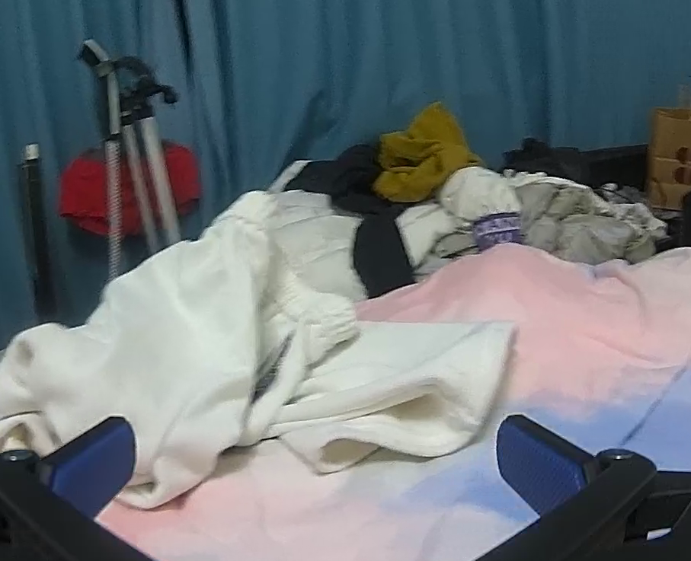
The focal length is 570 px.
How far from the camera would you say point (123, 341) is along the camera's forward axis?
18.83 inches

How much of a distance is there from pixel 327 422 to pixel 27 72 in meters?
1.643

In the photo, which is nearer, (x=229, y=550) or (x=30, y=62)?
(x=229, y=550)

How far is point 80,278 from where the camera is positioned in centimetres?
163.3

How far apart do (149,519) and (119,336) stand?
0.593ft

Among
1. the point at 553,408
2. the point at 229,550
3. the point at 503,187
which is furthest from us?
the point at 503,187

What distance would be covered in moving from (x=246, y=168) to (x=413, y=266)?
703 millimetres

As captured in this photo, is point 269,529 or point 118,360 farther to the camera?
point 118,360

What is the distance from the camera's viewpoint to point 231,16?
147.0cm

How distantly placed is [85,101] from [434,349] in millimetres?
1478

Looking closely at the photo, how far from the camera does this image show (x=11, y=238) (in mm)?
1631

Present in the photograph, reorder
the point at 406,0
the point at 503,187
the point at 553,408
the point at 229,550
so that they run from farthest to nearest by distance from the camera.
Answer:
the point at 406,0 → the point at 503,187 → the point at 553,408 → the point at 229,550

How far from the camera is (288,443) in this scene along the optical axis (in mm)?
420

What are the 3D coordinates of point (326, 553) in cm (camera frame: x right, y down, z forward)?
(-1.0, 16.6, 31.8)

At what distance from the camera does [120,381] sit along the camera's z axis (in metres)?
0.453

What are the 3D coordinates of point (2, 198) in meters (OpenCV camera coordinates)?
(-1.110, -0.276, 1.597)

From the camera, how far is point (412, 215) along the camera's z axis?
1164mm

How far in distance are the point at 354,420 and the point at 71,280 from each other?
58.83 inches

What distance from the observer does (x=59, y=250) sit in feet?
5.235

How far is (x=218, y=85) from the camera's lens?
5.035 ft

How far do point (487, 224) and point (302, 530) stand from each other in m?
0.837

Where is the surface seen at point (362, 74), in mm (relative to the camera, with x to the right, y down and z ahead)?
(50, -569, 1504)
